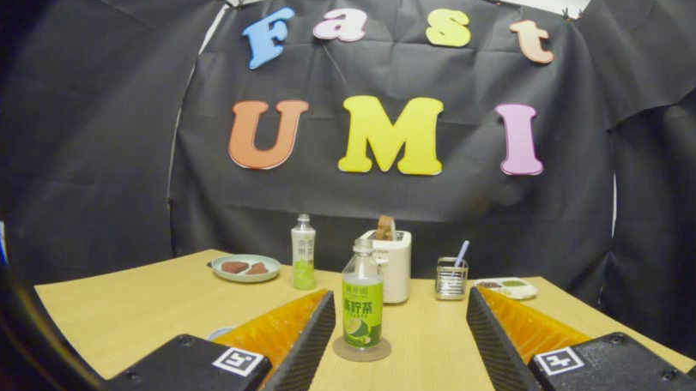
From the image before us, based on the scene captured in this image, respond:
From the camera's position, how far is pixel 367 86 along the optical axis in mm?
914

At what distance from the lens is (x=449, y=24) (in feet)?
2.839

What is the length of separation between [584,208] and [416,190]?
609 mm

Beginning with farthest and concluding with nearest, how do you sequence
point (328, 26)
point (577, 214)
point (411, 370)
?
point (328, 26) > point (577, 214) > point (411, 370)

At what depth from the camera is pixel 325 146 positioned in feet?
3.027

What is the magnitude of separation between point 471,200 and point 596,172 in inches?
19.63

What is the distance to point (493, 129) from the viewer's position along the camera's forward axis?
2.662ft

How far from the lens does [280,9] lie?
1.029 meters

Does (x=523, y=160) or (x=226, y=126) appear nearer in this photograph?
(x=523, y=160)

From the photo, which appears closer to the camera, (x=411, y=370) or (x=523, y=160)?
(x=411, y=370)

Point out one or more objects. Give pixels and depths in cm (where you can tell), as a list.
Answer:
- round grey coaster (362,353): 35.8 cm
- clear bottle (362,297)

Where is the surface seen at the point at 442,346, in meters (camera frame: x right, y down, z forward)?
(0.140, 0.294, 0.374)

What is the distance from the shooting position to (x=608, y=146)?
653 mm

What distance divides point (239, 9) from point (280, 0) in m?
0.256

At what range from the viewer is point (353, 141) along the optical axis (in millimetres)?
906

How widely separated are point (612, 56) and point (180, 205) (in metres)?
1.860

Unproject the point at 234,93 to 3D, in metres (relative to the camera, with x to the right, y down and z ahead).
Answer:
(-0.499, -0.470, 1.020)

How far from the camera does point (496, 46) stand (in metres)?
0.821
